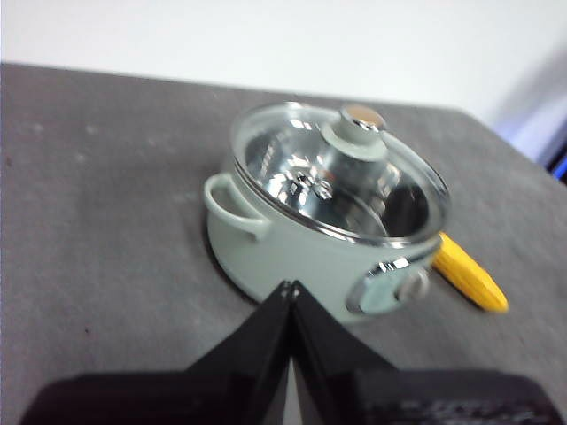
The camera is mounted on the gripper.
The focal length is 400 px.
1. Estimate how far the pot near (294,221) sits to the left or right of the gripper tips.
4mm right
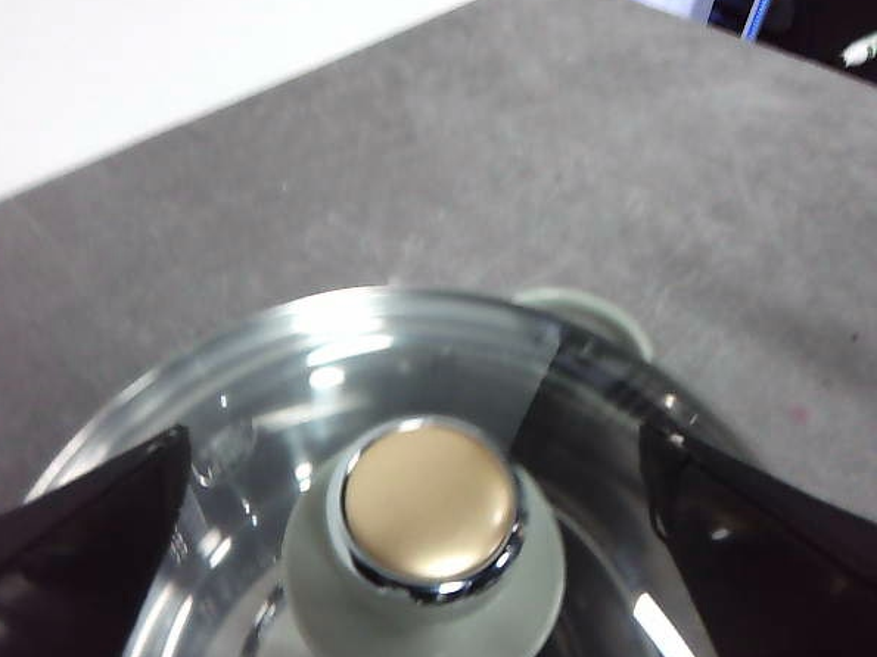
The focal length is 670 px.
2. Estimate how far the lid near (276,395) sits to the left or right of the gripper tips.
55mm left
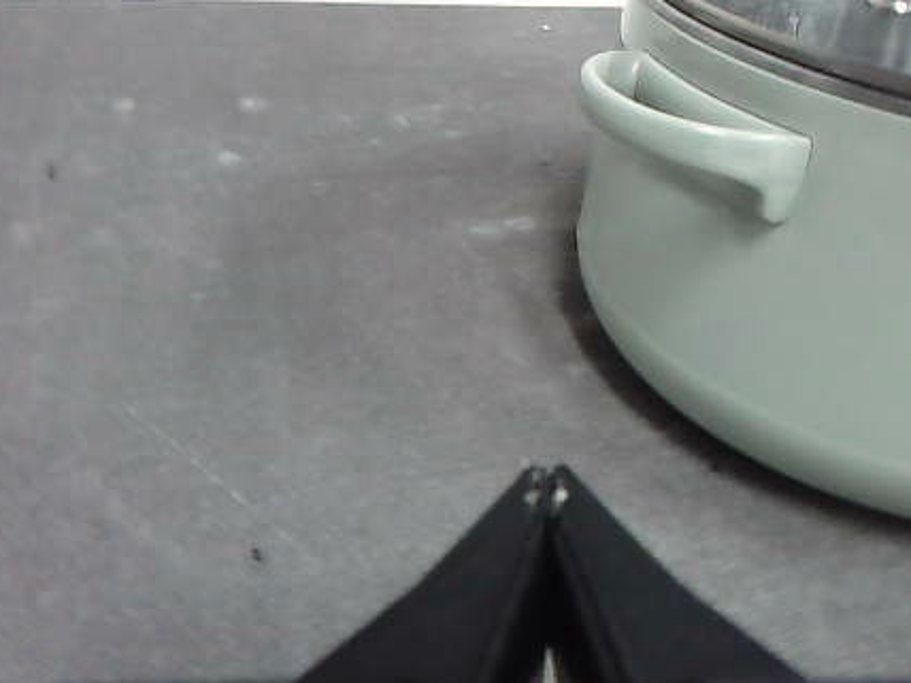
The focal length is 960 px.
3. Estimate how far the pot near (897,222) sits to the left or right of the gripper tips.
89mm right
